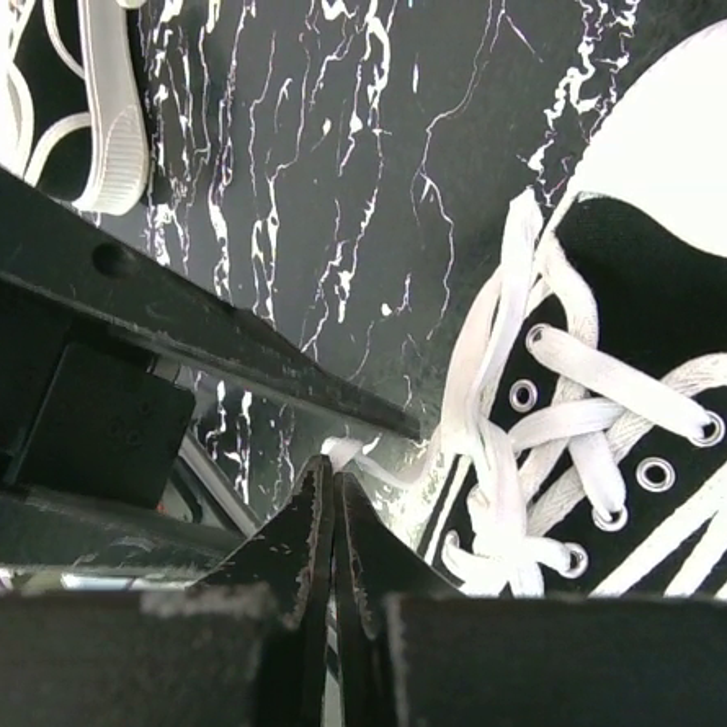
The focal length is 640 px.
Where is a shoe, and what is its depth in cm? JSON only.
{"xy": [82, 154], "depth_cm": 43.0}
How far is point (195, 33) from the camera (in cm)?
37.2
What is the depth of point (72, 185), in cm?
43.9
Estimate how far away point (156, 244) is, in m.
0.478
